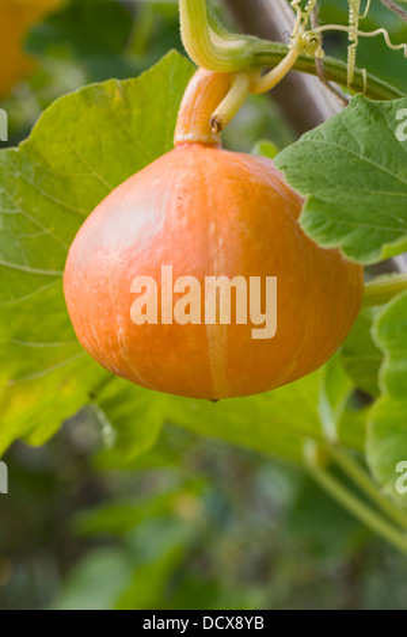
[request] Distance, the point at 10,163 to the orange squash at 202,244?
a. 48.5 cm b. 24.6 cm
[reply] b
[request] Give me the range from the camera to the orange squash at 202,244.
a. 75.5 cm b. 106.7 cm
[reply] a
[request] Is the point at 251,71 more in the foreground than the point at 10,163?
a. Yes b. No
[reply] a
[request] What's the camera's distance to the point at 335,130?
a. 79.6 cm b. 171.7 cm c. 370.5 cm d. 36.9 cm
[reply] a
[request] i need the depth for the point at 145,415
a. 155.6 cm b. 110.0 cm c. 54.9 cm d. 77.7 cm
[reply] b
